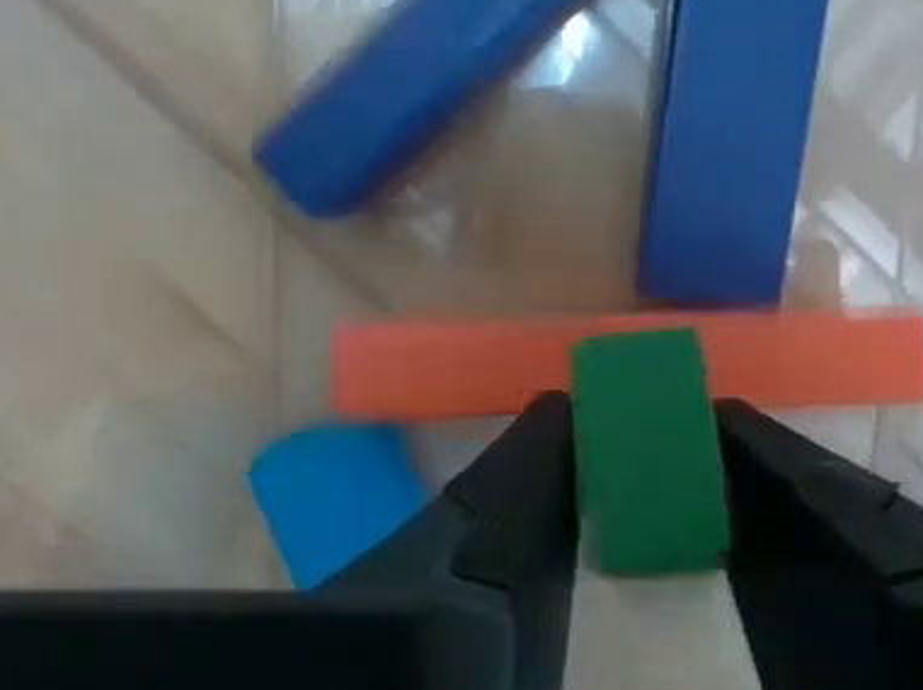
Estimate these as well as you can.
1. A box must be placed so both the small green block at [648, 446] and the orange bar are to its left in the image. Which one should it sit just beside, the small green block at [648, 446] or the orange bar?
The orange bar
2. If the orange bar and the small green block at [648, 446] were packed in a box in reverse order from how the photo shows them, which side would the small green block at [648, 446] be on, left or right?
Right
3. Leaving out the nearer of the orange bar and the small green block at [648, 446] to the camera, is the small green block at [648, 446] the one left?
No
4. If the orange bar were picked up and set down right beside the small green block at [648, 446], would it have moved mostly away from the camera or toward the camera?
Toward the camera
